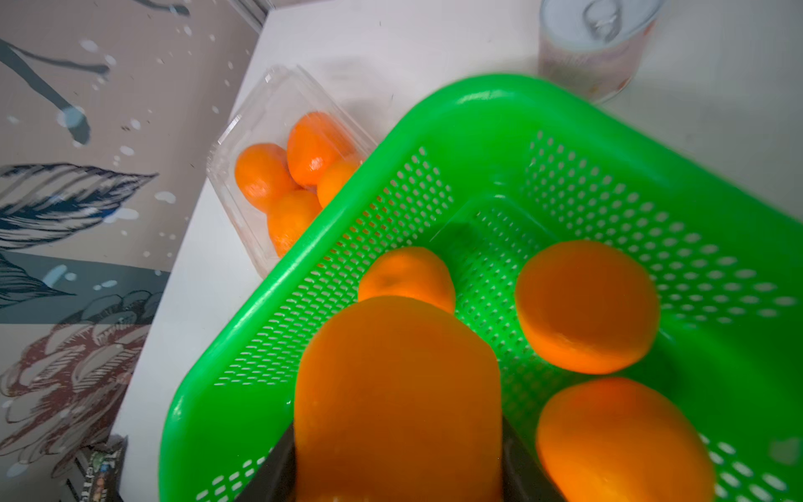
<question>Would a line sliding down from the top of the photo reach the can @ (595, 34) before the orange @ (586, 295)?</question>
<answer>Yes.</answer>
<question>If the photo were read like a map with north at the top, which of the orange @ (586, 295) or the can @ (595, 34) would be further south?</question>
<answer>The orange.</answer>
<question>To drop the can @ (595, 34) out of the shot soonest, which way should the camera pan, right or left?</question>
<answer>Left.</answer>
